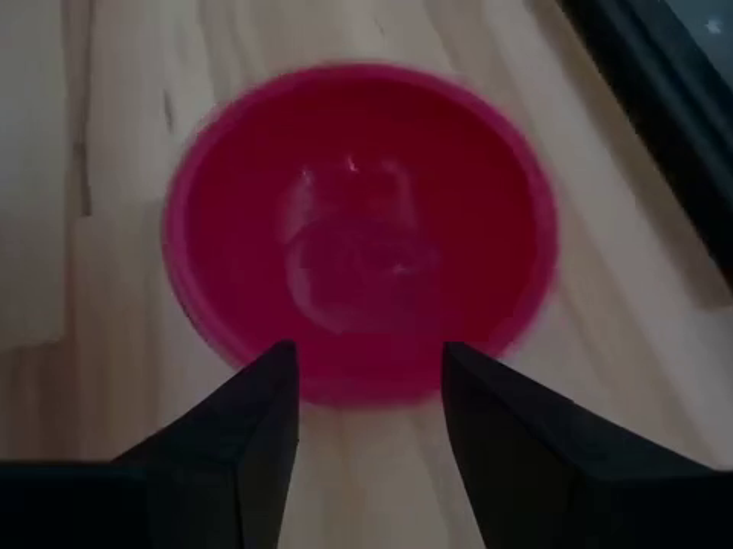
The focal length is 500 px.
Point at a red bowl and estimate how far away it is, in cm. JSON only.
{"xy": [359, 244], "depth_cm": 18.4}
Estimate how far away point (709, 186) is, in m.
0.191
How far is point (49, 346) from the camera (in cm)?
17.8
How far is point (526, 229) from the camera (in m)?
0.143
